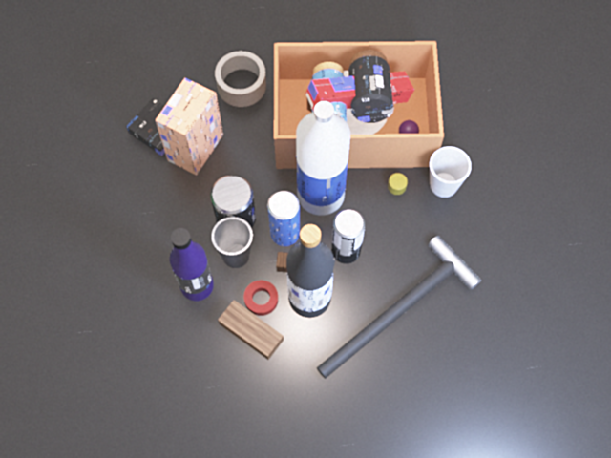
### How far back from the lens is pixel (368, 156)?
~5.5 ft

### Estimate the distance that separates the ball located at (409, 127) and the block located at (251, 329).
~1.6 ft

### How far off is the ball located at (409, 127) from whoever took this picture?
~5.6 ft

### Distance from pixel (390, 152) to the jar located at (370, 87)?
~0.4 ft

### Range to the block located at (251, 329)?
~5.1 ft

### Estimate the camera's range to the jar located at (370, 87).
~5.3 ft

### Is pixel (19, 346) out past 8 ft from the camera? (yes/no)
no

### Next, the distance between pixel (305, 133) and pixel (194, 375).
~1.5 ft

